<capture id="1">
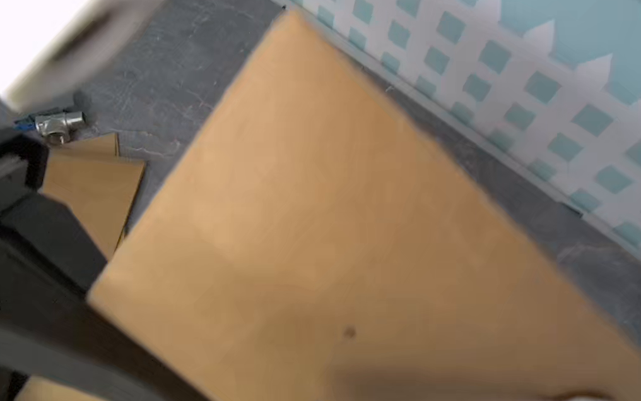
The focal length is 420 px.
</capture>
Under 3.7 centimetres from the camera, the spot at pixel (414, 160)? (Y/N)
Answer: N
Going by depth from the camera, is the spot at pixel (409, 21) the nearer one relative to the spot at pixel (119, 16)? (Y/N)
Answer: N
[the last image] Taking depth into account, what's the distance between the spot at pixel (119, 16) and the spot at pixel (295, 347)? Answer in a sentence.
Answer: A straight line from the spot at pixel (119, 16) to the spot at pixel (295, 347) would be 7.7 centimetres long.
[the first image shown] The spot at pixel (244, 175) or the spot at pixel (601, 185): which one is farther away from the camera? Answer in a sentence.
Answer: Depth comparison of the spot at pixel (244, 175) and the spot at pixel (601, 185): the farther is the spot at pixel (601, 185).
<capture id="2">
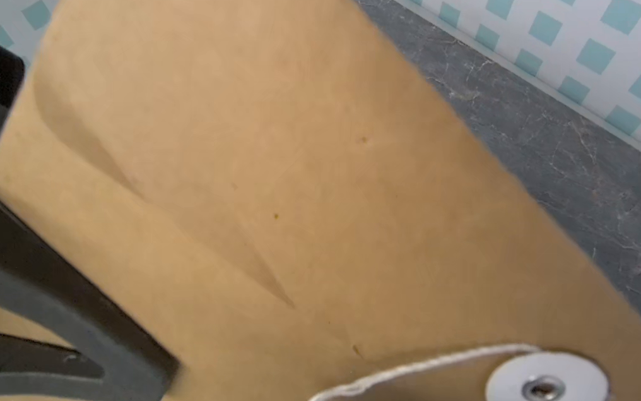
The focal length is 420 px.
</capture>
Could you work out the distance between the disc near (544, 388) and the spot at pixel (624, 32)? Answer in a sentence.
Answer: The actual distance between the disc near (544, 388) and the spot at pixel (624, 32) is close to 47.7 centimetres.
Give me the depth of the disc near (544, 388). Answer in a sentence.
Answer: Seen from the camera, the disc near (544, 388) lies at a depth of 8.4 centimetres.
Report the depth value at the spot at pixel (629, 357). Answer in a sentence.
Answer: The camera sees the spot at pixel (629, 357) at a depth of 7.8 centimetres.
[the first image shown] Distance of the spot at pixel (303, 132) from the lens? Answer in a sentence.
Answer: The z-distance from the camera to the spot at pixel (303, 132) is 7.9 centimetres.
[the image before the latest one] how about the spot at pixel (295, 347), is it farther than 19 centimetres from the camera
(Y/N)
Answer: N
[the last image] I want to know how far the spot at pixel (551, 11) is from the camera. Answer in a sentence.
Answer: By my estimate, the spot at pixel (551, 11) is 47.7 centimetres from the camera.
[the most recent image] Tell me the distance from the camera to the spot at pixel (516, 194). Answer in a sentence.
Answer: From the lens, the spot at pixel (516, 194) is about 6.8 centimetres away.
